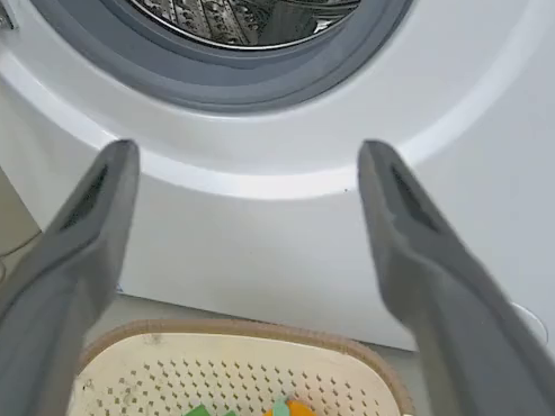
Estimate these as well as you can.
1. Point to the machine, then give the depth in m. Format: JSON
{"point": [533, 64], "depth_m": 0.329}
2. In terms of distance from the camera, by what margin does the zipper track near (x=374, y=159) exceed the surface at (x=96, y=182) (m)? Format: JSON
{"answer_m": null}
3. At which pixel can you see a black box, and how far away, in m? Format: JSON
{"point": null, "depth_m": null}
